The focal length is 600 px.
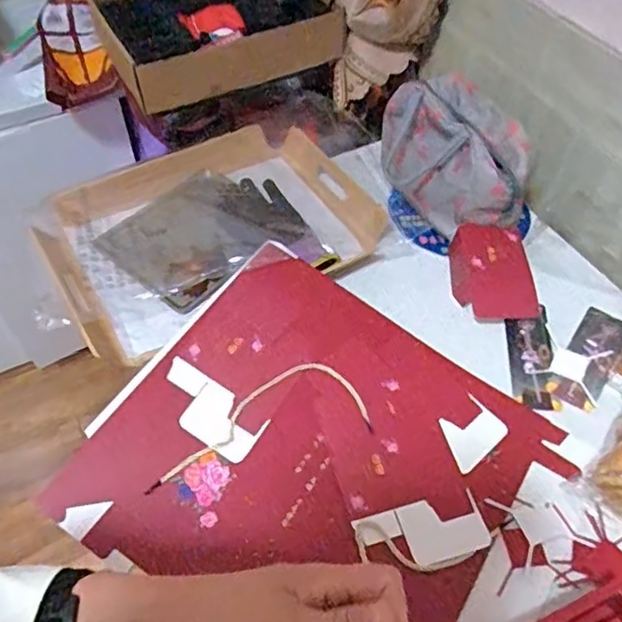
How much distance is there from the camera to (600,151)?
81.7 cm

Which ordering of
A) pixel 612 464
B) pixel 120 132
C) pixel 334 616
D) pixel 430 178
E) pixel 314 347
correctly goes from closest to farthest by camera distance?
pixel 334 616, pixel 612 464, pixel 314 347, pixel 430 178, pixel 120 132

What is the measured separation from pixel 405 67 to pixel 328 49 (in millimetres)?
135

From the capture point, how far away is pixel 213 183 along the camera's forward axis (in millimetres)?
912

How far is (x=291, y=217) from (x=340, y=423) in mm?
302

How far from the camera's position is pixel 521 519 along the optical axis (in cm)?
63.2

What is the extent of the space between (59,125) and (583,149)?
2.782 ft

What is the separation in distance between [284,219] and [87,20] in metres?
0.567

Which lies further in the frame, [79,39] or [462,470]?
[79,39]

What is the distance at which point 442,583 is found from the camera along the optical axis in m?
0.593

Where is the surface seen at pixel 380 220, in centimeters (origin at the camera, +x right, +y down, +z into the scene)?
(9.9, -12.8, 85.5)

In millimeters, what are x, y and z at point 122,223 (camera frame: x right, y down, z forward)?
(-273, -128, 877)

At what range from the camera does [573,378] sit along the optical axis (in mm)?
740

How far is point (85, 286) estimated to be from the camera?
0.761m

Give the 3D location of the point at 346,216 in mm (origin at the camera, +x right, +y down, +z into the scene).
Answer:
(52, -137, 874)

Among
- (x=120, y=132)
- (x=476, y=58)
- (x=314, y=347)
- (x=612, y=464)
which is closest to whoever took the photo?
(x=612, y=464)

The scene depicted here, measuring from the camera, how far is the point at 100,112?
3.457ft

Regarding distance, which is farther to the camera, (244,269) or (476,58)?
(476,58)

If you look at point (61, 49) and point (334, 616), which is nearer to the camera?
point (334, 616)

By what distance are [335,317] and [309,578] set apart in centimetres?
45.8

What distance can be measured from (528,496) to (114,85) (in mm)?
895

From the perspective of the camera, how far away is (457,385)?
723 millimetres

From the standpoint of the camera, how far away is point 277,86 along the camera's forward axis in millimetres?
1046
